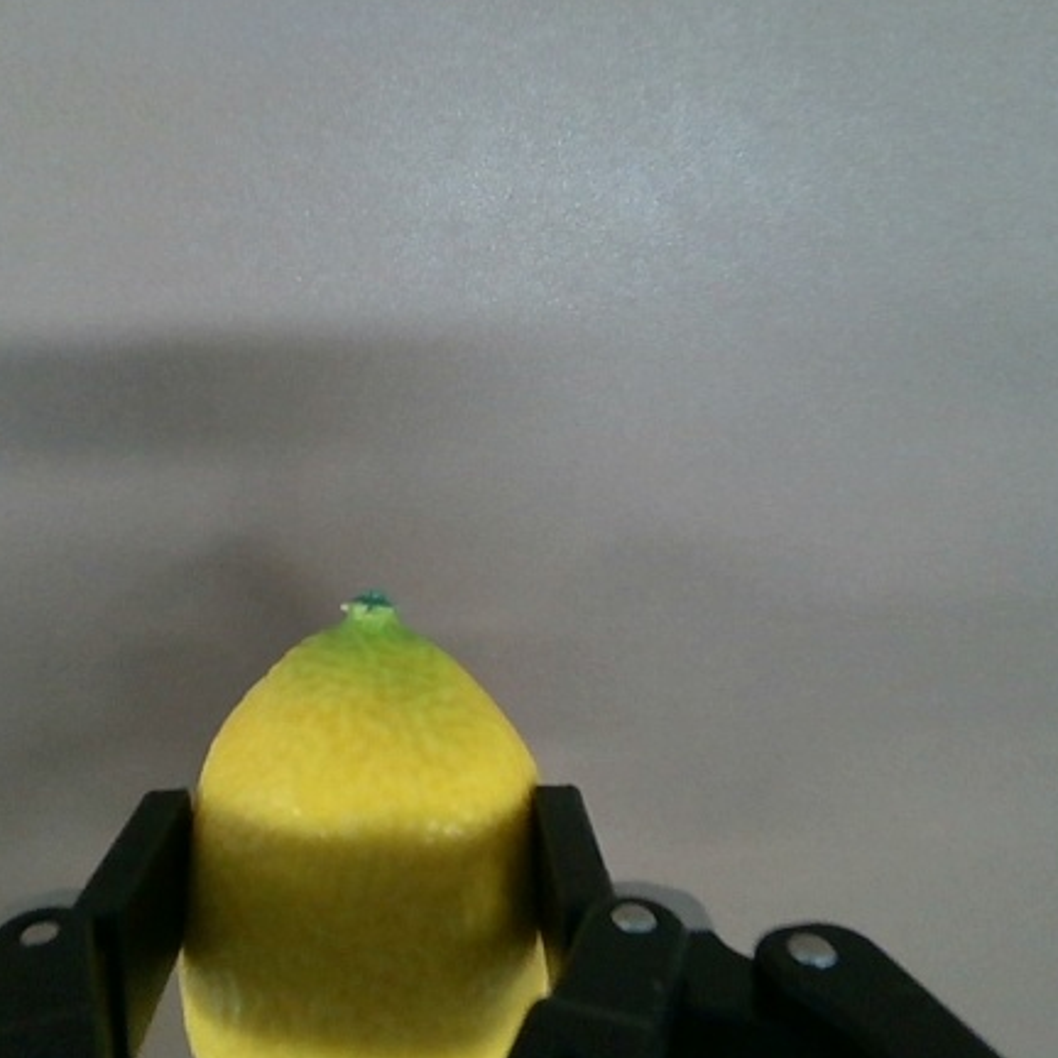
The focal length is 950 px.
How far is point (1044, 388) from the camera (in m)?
0.237
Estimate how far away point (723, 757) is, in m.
0.256
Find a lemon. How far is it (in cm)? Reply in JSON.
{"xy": [361, 887], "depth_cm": 12.3}
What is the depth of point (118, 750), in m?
0.253
